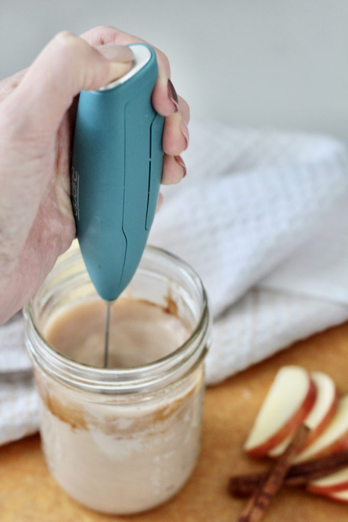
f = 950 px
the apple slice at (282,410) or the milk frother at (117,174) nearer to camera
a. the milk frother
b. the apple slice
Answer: a
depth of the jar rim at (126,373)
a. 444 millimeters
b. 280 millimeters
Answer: a
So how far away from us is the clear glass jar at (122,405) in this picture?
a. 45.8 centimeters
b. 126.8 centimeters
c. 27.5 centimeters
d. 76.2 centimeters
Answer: a
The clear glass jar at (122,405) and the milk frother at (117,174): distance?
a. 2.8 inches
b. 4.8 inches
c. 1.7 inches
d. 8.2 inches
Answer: b
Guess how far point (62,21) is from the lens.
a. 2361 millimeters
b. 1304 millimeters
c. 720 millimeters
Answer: c
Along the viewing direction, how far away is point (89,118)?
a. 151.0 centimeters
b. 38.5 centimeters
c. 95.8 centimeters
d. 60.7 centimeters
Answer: b
